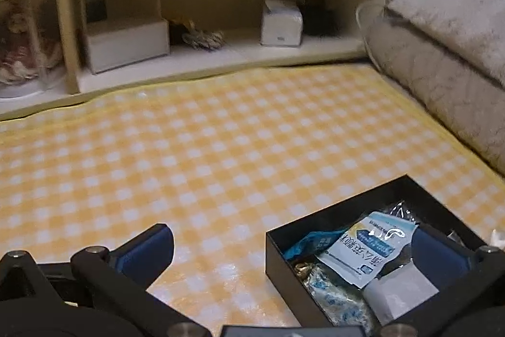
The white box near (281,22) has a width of 3.6 in.
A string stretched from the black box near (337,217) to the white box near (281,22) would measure 20.9 in.
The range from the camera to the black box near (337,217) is 15.5 in.
